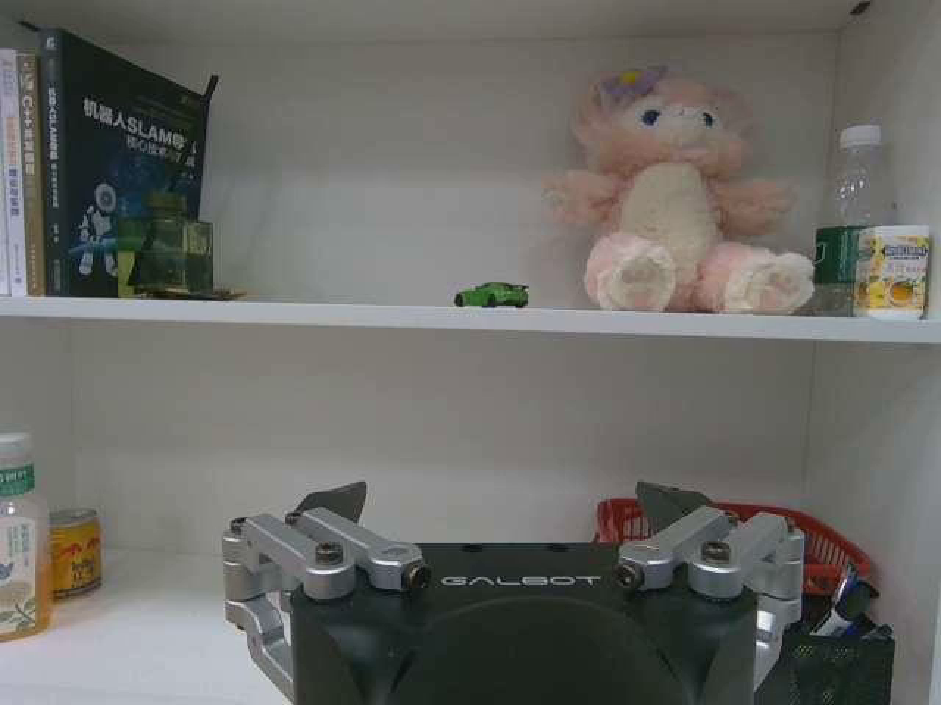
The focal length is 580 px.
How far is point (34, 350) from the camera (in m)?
0.725
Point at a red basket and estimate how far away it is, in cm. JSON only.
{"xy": [828, 551], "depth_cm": 62.0}
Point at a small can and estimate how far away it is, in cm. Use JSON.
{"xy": [74, 528], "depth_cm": 65.3}
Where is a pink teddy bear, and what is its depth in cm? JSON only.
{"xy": [662, 135], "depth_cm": 57.9}
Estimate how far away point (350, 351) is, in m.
0.742
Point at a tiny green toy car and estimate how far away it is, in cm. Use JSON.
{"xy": [491, 294], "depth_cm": 53.8}
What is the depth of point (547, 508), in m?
0.735
